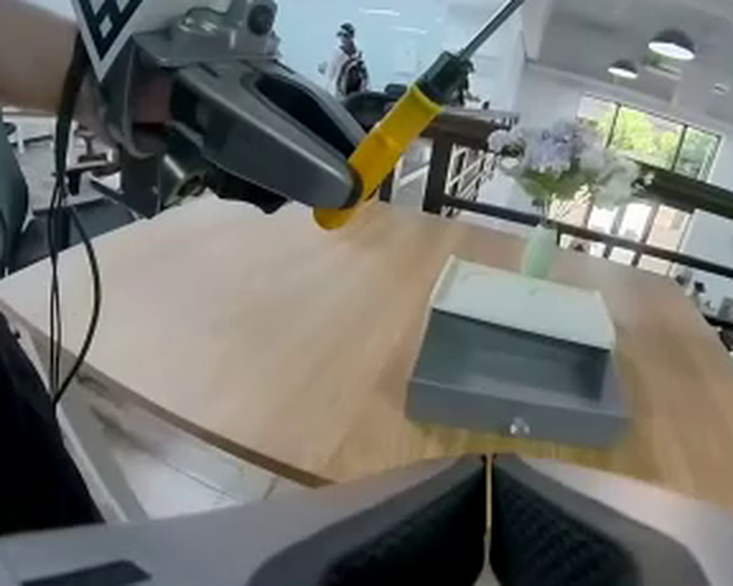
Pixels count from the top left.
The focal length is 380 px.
Let me know the depth of point (169, 118). Give it in m.
0.186 m.
Looking at this photo, what's the depth of point (703, 126) (m)?
4.210 m.
Checking: how far is point (179, 225) from my camera right now (m)?
0.795 m.
Where along the depth axis is point (431, 253), counting from the camera (m)?
0.793 m.
